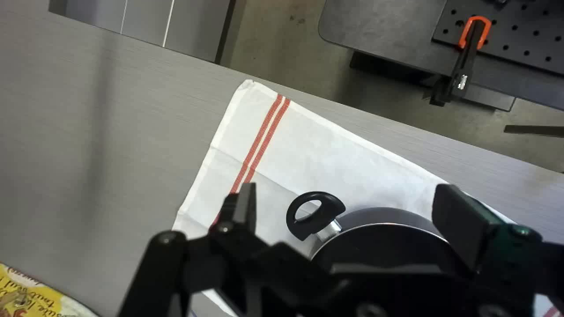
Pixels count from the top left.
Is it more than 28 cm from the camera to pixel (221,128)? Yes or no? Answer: Yes.
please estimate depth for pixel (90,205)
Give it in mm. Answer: Pixel (90,205) sits about 679 mm away.
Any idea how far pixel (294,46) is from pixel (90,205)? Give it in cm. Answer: It's about 110.2 cm.
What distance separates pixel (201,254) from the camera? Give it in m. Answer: About 0.109 m.
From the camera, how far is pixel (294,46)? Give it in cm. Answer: Somewhere near 147.2 cm.
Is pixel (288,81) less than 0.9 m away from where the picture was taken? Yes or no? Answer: No.
